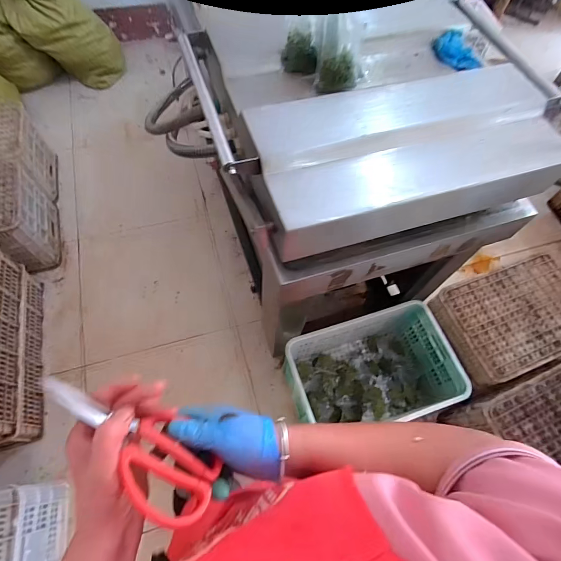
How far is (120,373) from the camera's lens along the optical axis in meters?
1.382

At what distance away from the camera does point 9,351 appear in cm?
116.5

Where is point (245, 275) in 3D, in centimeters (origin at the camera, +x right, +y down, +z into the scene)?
(-15.8, -2.3, 156.2)

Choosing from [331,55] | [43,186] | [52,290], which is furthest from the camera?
[43,186]

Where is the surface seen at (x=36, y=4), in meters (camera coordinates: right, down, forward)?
(-1.285, -1.456, 1.824)

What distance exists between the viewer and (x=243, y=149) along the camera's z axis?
73.3 cm

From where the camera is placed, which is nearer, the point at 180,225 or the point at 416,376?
the point at 416,376

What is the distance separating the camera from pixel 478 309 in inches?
48.74

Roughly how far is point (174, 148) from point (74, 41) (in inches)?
73.04

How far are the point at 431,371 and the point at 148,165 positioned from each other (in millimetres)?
1789

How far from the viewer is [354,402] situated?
50.53 inches

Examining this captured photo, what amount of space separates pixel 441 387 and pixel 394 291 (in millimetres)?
436

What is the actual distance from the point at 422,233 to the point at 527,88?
0.360 metres

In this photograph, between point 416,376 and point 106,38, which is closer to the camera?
point 416,376

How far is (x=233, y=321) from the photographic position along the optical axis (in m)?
1.484

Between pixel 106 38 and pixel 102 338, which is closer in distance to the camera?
pixel 102 338

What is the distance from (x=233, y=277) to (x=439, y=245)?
96.9 centimetres

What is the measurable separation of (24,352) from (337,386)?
1.144m

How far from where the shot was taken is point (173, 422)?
31.7cm

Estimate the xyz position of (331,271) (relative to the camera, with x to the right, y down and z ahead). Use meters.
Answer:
(0.108, -0.020, 0.738)

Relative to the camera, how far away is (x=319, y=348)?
1374 millimetres

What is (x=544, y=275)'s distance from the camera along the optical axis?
4.355ft

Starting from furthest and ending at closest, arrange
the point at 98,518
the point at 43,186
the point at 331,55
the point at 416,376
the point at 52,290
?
the point at 43,186 → the point at 52,290 → the point at 416,376 → the point at 331,55 → the point at 98,518
